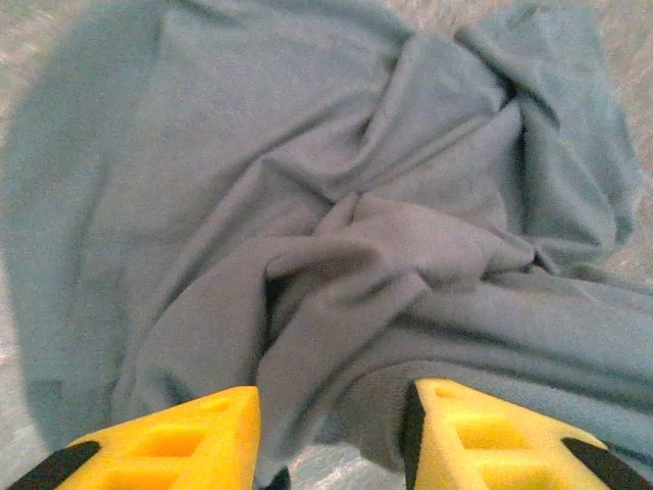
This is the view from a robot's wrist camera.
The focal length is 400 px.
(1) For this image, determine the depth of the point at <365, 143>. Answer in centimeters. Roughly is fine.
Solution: Approximately 29 cm.
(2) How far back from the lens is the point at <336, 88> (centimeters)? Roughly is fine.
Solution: Approximately 29 cm.
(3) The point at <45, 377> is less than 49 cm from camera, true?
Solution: Yep.
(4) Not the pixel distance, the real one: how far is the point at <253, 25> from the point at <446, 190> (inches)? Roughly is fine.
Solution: Approximately 7 in.
